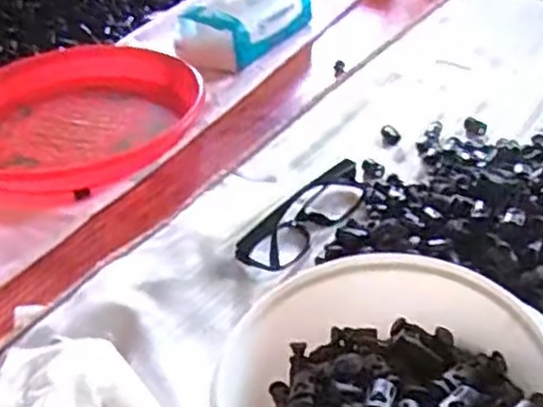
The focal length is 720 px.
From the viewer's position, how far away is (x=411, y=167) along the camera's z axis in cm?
61.7

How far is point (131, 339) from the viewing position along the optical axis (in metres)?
0.460

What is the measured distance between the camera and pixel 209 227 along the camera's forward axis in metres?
0.547

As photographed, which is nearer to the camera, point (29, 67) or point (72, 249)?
point (72, 249)

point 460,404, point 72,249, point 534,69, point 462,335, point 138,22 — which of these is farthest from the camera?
point 138,22

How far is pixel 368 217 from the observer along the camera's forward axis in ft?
1.824

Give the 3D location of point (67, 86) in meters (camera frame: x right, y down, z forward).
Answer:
(-0.221, -0.126, 0.781)

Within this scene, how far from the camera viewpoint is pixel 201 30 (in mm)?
788

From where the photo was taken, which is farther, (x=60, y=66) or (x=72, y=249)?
(x=60, y=66)

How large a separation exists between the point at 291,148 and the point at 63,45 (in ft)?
1.249

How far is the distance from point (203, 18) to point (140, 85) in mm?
101

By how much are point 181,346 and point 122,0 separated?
63.5cm

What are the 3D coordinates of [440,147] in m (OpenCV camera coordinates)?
(0.146, -0.049, 0.619)

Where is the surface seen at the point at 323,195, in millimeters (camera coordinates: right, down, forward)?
(42, -6, 580)

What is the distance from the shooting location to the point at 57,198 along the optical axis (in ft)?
2.043

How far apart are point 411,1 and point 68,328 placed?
25.10 inches

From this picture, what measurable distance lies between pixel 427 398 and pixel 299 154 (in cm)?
34.1

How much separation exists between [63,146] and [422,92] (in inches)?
13.79

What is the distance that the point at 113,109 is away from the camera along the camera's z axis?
736mm

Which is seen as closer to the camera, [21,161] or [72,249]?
[72,249]

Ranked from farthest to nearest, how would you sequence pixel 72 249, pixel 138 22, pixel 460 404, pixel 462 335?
pixel 138 22 > pixel 72 249 > pixel 462 335 > pixel 460 404

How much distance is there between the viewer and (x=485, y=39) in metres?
0.800

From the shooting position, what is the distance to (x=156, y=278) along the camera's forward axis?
0.503 meters
